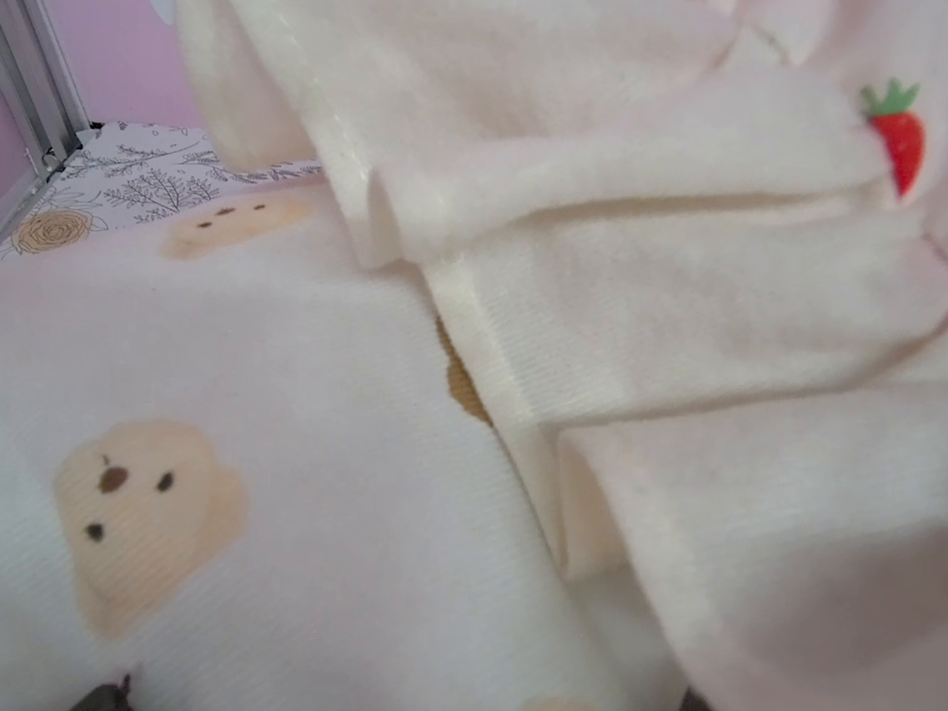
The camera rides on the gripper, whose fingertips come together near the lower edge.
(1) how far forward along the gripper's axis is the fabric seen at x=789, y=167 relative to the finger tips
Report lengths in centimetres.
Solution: ~4.3cm.
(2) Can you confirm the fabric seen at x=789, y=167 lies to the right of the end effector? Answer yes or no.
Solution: Yes.
